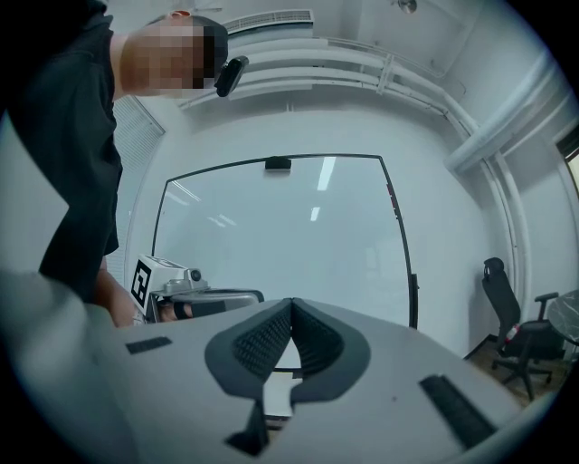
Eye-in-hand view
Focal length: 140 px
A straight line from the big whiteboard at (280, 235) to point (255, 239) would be 9.9 cm long.
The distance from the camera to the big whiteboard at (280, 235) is 51.0 cm.
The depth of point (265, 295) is 46.1 cm.
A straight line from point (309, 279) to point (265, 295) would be 17.1 cm long.
